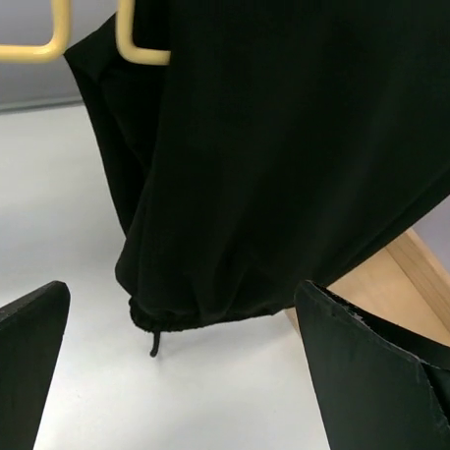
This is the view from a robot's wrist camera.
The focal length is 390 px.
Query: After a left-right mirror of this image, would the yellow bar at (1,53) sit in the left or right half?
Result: right
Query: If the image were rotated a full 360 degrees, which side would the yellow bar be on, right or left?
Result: left
